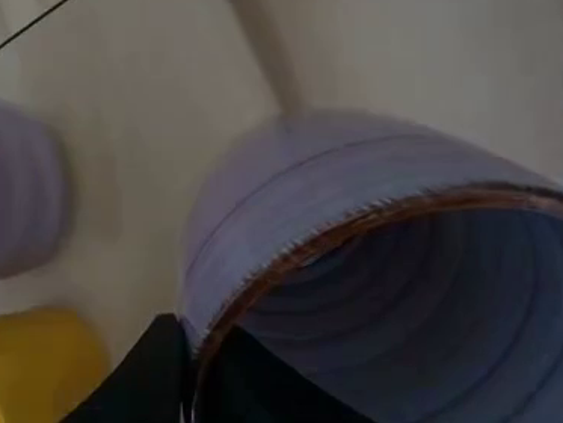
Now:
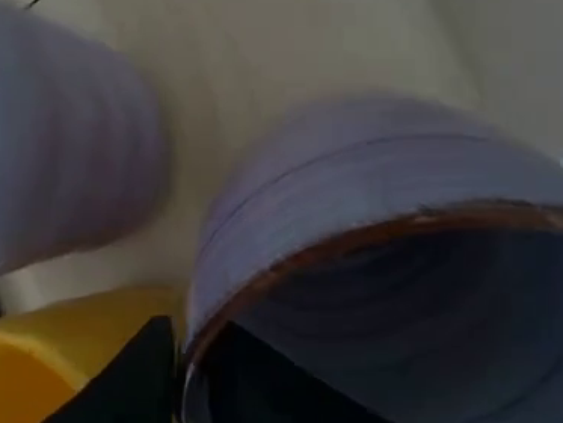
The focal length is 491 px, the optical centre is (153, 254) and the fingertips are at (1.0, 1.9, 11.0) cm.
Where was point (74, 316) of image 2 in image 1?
out of view
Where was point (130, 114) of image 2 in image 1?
[36, 164]
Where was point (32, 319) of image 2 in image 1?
out of view
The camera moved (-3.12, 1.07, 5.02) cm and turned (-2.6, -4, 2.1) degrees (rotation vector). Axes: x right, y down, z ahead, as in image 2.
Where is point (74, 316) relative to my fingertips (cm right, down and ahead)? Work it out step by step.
Same point in image 1: out of view, so can't triangulate
Depth ≈ 14.1 cm
Right of the camera = (x - centre x) * depth / focal length = (74 - 153) * 14.1 / 491 = -2.3 cm
Down from the camera = (y - centre y) * depth / focal length = (316 - 254) * 14.1 / 491 = 1.8 cm
From the fingertips = (right, down, depth) - fingertips = (-2.3, 1.8, 14.1) - (1.0, 1.9, 11.0) = (-3.3, -0.1, 3.1) cm
Between the fingers? no
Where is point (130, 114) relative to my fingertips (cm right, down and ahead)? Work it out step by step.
Same point in image 1: (36, 164)
Lens distortion: small
Without the rotation = (36, 164) rotated by (2.6, 4, -2.1) degrees = (67, 146)
Shift in x = 67 - 130 = -63 px
Pixels from centre = 67 - 153 = -86 px
Depth = (focal length * move right - pixels from centre * move ahead) / shift = (491 * (-3.12) - (-86) * 5.02) / (-63) = (-1531.92 - (-431.72)) / (-63) = -1100.2 / (-63) = 17.5 cm
Right of the camera = (x - centre x) * depth / focal length = (130 - 153) * 17.5 / 491 = -0.8 cm
Down from the camera = (y - centre y) * depth / focal length = (114 - 254) * 17.5 / 491 = -5.0 cm
From the fingertips = (right, down, depth) - fingertips = (-0.8, -5.0, 17.5) - (1.0, 1.9, 11.0) = (-1.8, -6.9, 6.5) cm
Between the fingers? no
